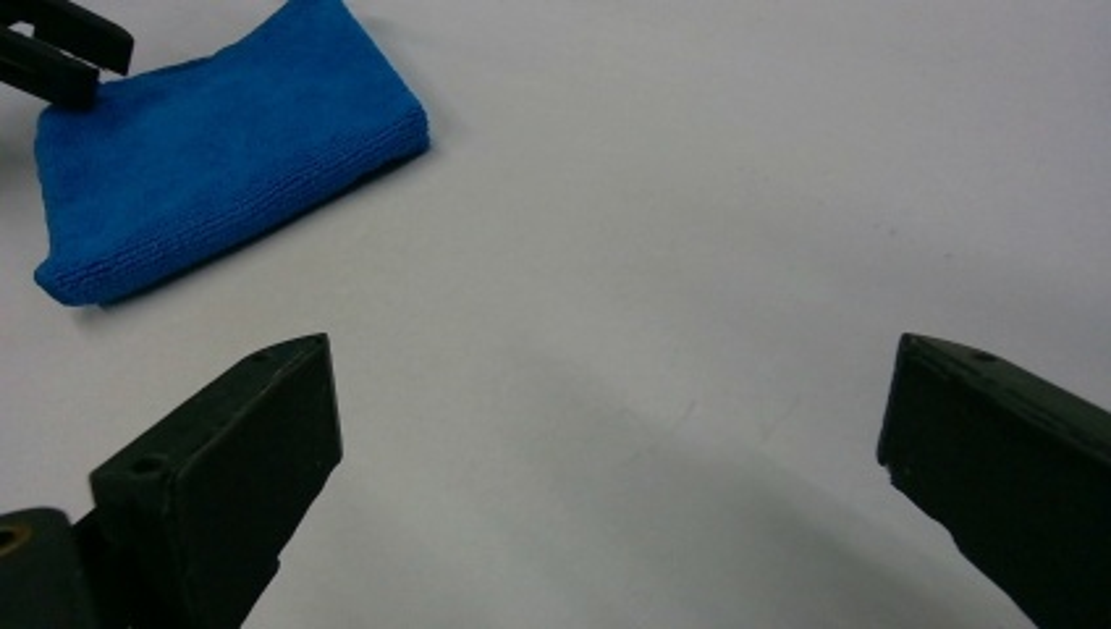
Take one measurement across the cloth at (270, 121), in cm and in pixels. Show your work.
Real span: about 15.2 cm
Opposite edges: (49, 219), (392, 68)
Span in the image = sqrt((392 - 49)^2 + (219 - 68)^2) = 375 px
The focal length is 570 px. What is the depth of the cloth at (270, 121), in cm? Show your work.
Distance from the camera = focal length * real span / span in the image = 570 * 15.2 / 375 = 23.1 cm
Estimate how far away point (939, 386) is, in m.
0.077
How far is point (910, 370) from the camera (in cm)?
8.2
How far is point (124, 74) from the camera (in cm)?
30.3
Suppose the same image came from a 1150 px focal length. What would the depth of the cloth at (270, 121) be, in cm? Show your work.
Distance from the camera = focal length * real span / span in the image = 1150 * 15.2 / 375 = 46.6 cm
